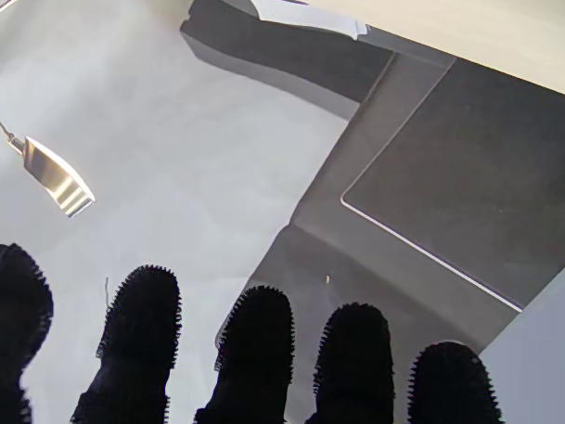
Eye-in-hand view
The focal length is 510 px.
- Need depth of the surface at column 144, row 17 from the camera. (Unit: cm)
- 80.7 cm
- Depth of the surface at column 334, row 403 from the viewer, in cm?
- 11.7 cm
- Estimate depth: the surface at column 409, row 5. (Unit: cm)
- 42.2 cm
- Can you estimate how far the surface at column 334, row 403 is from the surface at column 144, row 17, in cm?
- 80.6 cm
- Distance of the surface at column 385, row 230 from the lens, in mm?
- 529 mm
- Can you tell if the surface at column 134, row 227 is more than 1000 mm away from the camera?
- No
